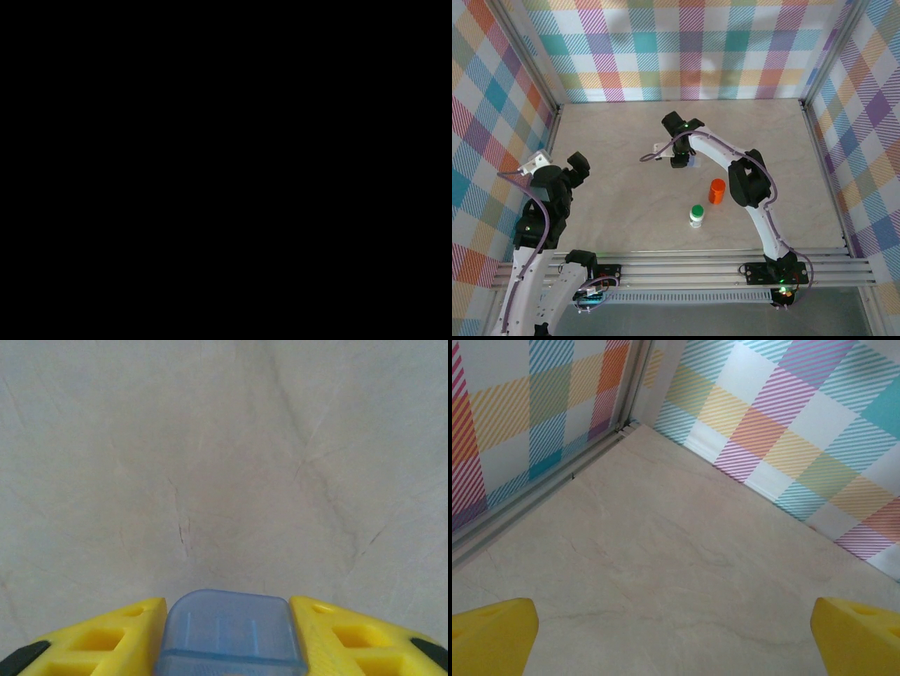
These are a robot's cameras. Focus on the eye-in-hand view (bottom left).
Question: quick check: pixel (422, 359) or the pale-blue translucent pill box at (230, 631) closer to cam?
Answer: the pale-blue translucent pill box at (230, 631)

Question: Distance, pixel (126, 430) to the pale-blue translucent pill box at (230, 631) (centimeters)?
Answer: ~9cm

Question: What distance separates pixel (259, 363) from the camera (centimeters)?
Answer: ~12cm

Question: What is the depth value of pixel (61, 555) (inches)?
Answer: ~5in

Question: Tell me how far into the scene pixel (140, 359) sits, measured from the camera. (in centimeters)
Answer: ~11cm

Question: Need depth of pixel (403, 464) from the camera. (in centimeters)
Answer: ~16cm

